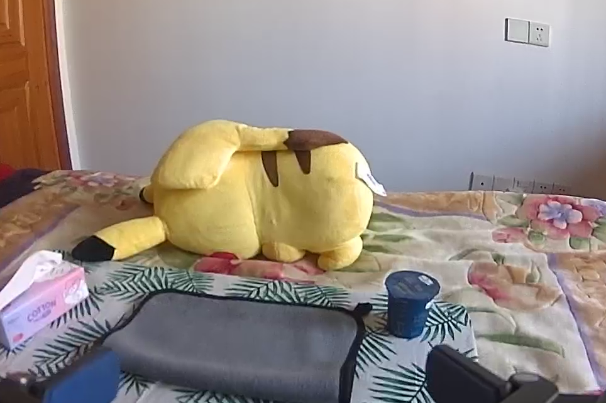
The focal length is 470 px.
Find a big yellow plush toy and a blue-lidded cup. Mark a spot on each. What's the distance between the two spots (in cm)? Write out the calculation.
Big yellow plush toy: pixel (239, 189), depth ≈ 75.6 cm
Blue-lidded cup: pixel (410, 289), depth ≈ 53.7 cm
Gap in the image plane ≈ 26.1 cm
Depth gap = 75.6 − 53.7 = 21.9 cm
Total distance = √(gap in the image plane² + depth gap²) = √(26.1² + 21.9²) = 34.1 cm
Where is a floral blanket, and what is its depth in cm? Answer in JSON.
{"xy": [528, 266], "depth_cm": 72.5}
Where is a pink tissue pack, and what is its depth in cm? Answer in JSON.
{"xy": [46, 285], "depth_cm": 56.3}
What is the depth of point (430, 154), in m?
1.64
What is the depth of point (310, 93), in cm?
166.2
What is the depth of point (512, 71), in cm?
141.9
